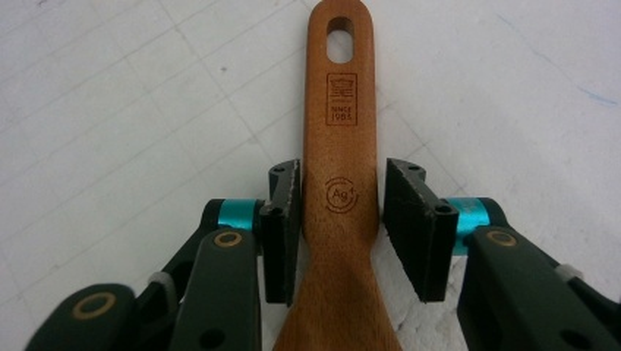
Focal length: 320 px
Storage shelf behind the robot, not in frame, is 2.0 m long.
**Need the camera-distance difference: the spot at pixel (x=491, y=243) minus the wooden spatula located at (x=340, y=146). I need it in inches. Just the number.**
-1.7

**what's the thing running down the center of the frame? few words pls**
wooden spatula, handle end up

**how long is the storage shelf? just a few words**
2.0 m

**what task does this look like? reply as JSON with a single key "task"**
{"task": "grasping a wooden spatula by its handle"}

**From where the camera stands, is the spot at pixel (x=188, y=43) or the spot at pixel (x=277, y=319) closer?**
spot at pixel (x=277, y=319)

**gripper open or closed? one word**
Open

